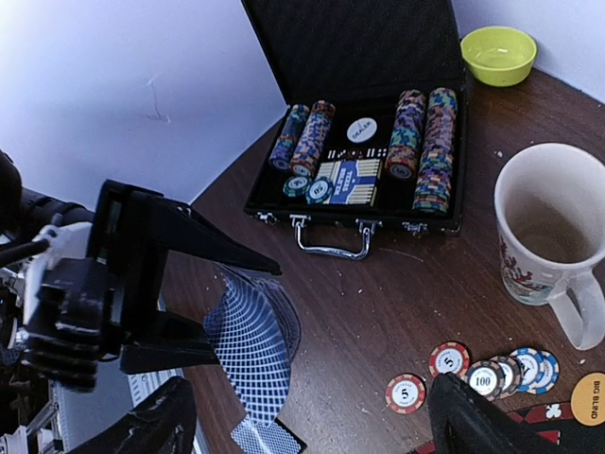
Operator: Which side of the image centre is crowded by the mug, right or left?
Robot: right
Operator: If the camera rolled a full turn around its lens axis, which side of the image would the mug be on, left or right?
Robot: right
